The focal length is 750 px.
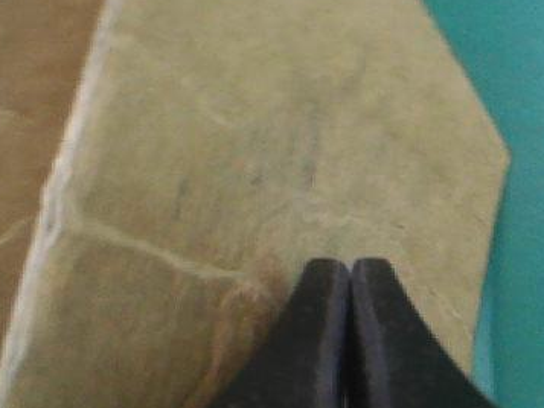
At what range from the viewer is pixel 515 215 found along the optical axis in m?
0.239

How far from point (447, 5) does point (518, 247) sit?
88mm

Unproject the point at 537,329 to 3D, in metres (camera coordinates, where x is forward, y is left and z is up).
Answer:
(0.233, -0.082, -0.039)

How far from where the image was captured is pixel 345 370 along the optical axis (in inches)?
4.08

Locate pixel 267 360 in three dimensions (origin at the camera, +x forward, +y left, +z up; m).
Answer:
(0.090, 0.000, -0.018)

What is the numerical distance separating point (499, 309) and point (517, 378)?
0.82 inches

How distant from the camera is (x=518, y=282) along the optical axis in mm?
237

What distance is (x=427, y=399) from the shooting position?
0.081 meters

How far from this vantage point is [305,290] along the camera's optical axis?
4.19 inches

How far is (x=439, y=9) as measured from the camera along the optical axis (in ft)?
0.852

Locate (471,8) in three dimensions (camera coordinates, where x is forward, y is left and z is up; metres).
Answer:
(0.253, -0.069, 0.068)

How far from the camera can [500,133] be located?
243 millimetres

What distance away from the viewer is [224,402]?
8.2 cm

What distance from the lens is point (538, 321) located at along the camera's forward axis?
233 millimetres
